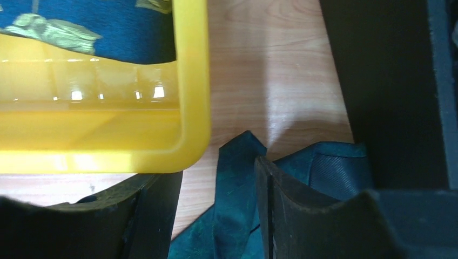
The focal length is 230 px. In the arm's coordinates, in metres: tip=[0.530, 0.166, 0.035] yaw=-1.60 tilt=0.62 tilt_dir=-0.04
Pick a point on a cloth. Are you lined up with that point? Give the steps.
Cloth: at (94, 28)
Going straight down, the gripper lands at: (218, 149)
Error right in the picture ≈ -0.064 m
Error up in the picture ≈ 0.077 m
Picture right, in the arm's axes = (cos(yaw), sin(yaw)) = (cos(-1.60), sin(-1.60)) = (-0.029, -1.000)
Picture up, in the arm's axes = (-sin(yaw), cos(yaw)) = (1.000, -0.029)
Move = error right × picture right + error up × picture up = -0.064 × (-0.029, -1.000) + 0.077 × (1.000, -0.029) = (0.079, 0.062) m
Target = tip + move = (0.530, 0.166) + (0.079, 0.062) = (0.609, 0.228) m
Distance to move = √(0.079² + 0.062²) = 0.100 m
Lined up (within 0.02 m)? 0.100 ≥ 0.02, so no
